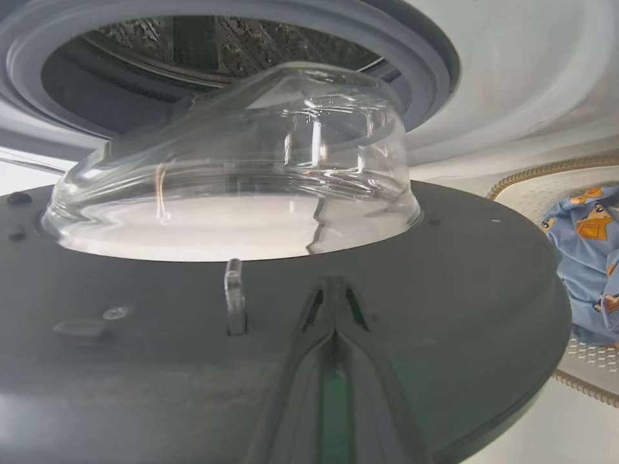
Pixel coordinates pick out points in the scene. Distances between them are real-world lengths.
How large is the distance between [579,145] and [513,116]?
4.00 inches

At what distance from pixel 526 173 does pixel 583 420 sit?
1.287ft

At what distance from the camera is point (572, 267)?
375 millimetres

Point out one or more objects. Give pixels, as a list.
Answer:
- glass bowl (235, 168)

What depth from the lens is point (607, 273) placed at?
1.072ft

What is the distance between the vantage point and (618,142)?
0.257 m

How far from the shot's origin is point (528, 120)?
23.5 cm

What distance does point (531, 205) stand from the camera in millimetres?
441

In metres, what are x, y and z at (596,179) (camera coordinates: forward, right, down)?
(0.343, 0.329, -0.060)

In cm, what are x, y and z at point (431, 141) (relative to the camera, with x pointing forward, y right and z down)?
(32.6, 12.7, -9.4)

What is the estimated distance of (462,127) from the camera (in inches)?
10.57

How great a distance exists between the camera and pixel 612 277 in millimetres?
311

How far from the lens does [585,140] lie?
0.260 meters

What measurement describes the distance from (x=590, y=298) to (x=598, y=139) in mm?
203
